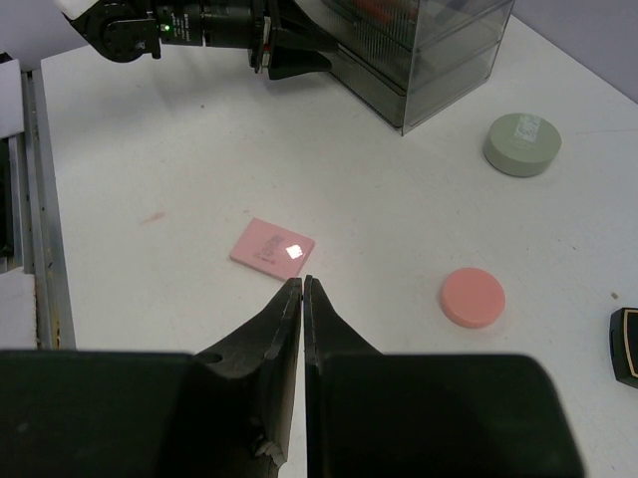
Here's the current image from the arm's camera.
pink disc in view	yes
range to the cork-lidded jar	cork-lidded jar not visible
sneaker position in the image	no sneaker in this image
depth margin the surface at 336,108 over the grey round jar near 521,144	9 centimetres
